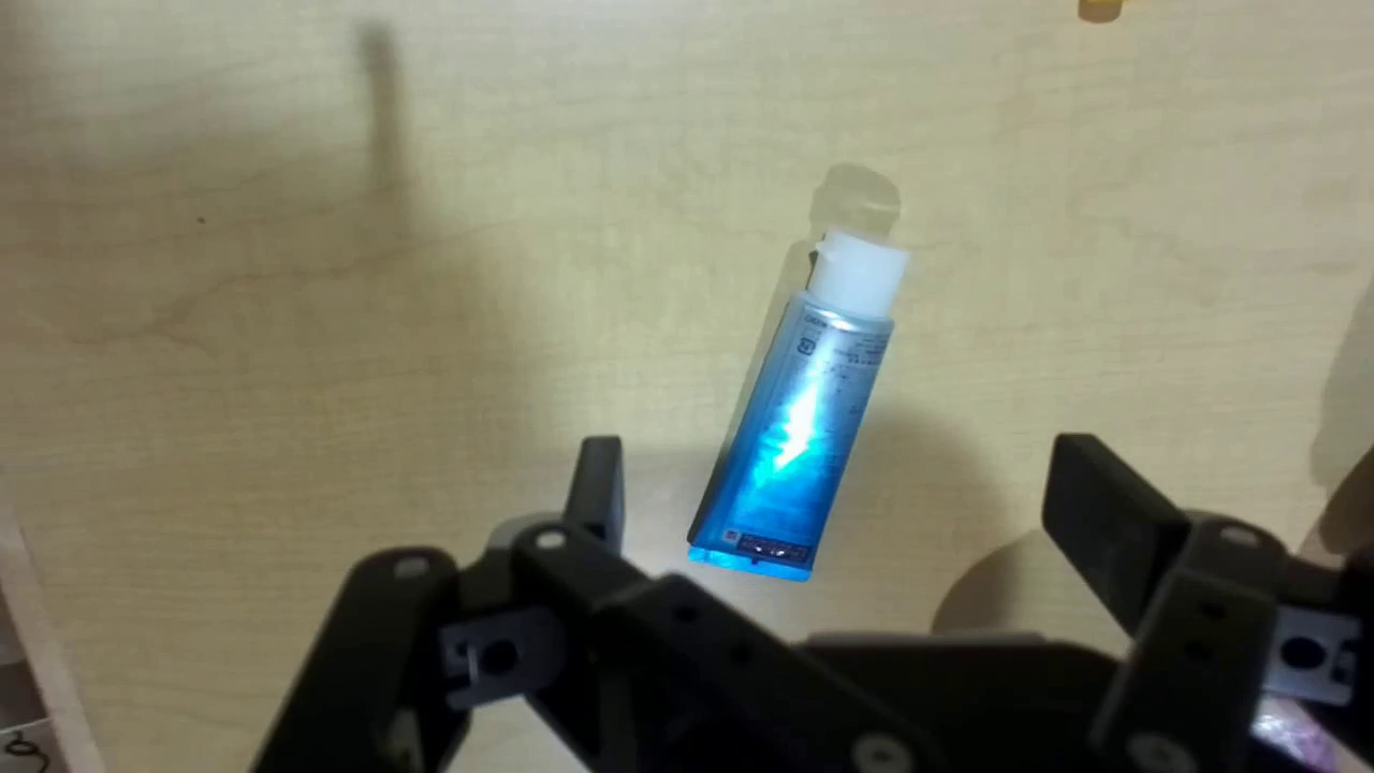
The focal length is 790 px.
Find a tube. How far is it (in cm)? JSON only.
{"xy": [765, 508], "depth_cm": 31.6}
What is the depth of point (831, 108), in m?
0.287
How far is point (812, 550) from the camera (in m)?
0.328
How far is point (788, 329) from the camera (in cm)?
29.8
